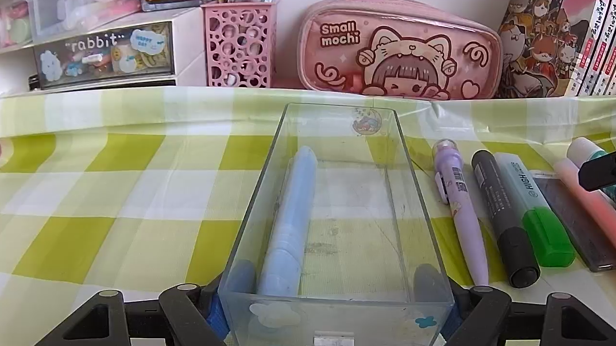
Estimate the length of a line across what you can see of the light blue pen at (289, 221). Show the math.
True span ≈ 1.7 cm
Edges: (275, 219), (308, 225)
Span in the image = √((308 - 275)² + (225 - 219)²) = 34 px
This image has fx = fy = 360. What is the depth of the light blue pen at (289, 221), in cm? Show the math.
Depth = focal length · true span / span in the image = 360 · 1.7 / 34 = 18.0 cm
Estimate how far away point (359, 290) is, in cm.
16.4
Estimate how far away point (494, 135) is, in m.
0.325
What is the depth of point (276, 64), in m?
0.402
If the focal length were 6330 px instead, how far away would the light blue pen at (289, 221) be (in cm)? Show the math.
Depth = focal length · true span / span in the image = 6330 · 1.7 / 34 = 316.5 cm
